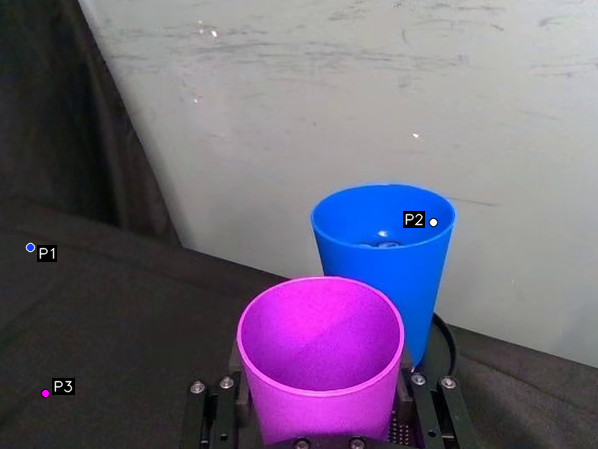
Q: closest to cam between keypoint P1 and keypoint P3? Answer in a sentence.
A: Keypoint P1 and keypoint P3 differ in depth, and the closer of them is keypoint P3.
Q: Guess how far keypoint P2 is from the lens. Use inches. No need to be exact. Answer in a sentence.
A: The depth of keypoint P2 is 10 inches.
